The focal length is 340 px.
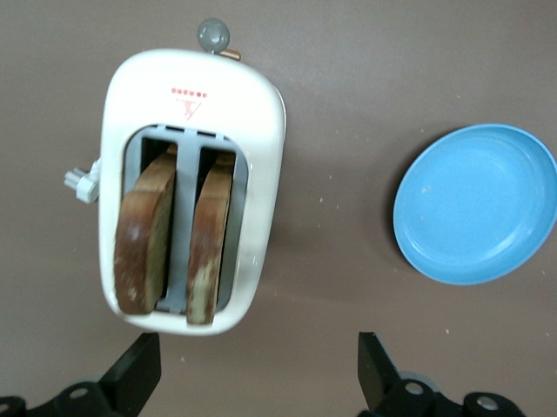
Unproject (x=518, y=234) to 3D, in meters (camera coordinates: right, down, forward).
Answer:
(0.294, 0.028, 0.414)

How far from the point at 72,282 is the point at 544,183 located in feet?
1.97

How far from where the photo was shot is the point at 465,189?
1.316ft

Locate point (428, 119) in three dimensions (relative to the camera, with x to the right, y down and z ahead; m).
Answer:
(0.168, -0.107, 0.384)

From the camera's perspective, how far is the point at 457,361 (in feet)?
1.60

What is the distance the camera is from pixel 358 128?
38.6cm

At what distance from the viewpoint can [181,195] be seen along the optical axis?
0.25 meters

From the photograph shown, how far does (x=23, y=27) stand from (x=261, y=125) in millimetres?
311

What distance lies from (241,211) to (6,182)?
33.6 cm

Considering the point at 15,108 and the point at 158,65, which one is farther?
the point at 15,108

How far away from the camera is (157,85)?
0.709ft

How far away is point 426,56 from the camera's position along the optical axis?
36.3 centimetres

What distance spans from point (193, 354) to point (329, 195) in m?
0.30

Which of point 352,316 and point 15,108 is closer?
point 15,108

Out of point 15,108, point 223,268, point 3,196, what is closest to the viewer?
point 223,268

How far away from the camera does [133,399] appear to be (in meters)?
0.12

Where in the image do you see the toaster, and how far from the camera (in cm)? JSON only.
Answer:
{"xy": [231, 310], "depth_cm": 27.2}

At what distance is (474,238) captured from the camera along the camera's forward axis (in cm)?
41.9
